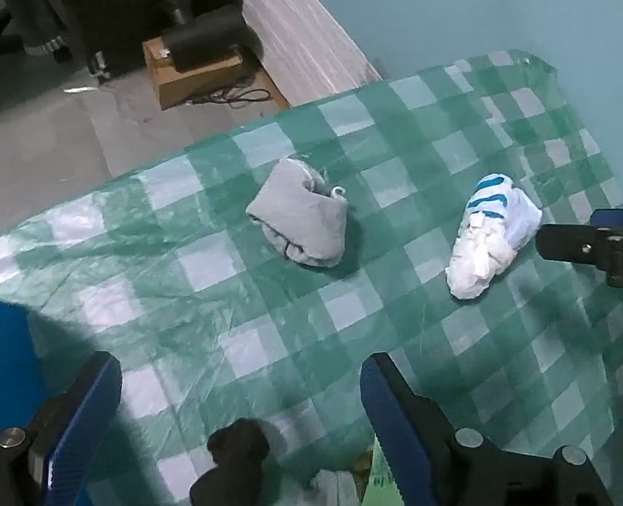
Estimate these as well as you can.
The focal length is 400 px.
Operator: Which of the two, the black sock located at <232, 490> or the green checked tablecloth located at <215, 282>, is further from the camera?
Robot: My answer is the green checked tablecloth.
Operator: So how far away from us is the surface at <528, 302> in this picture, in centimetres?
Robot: The surface at <528, 302> sits about 28.5 cm away.
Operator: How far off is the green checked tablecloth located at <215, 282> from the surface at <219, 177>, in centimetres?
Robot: About 7.0 cm apart.
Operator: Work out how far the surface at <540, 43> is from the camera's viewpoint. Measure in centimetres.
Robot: Estimated at 34.9 cm.
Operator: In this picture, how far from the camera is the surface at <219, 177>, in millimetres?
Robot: Somewhere near 254 mm.
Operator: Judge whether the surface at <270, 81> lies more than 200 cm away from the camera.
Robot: nope
